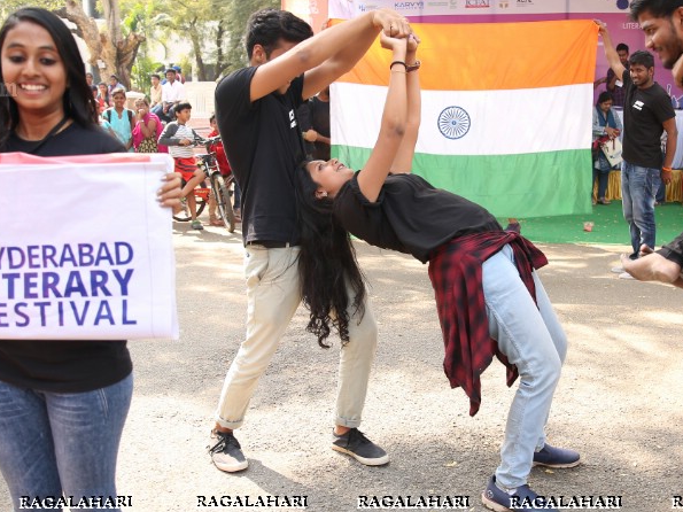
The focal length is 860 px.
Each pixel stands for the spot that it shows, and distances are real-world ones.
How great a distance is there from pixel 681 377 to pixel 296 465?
2.39m

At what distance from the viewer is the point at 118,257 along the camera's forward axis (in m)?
2.35

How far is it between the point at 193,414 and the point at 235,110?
1.86m

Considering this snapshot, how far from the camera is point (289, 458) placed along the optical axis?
4.12 meters

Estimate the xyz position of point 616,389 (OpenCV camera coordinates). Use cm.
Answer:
(157, 76, 480)

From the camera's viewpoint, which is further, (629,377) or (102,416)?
(629,377)

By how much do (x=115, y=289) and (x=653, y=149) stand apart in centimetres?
650

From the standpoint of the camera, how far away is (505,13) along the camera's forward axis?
1527cm

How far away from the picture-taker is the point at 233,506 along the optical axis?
3.69 meters

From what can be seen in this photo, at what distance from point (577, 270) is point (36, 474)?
6403 millimetres

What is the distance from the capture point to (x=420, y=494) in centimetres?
371

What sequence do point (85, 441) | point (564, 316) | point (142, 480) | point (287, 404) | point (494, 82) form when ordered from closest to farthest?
point (85, 441)
point (142, 480)
point (287, 404)
point (564, 316)
point (494, 82)

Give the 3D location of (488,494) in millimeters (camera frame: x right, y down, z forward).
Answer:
(609, 985, 3546)

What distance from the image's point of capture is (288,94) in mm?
3798

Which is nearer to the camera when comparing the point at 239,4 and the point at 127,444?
the point at 127,444

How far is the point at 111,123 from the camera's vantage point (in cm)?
1462

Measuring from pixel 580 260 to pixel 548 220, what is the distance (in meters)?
2.52

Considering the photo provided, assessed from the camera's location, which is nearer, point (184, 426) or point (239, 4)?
point (184, 426)

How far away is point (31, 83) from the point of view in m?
2.44

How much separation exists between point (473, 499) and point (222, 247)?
22.1ft

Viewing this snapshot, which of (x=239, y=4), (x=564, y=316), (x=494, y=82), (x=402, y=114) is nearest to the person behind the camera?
(x=402, y=114)

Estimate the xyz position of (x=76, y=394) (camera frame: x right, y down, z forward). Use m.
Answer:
(-0.70, 0.36, 2.36)

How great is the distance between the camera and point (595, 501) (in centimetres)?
356
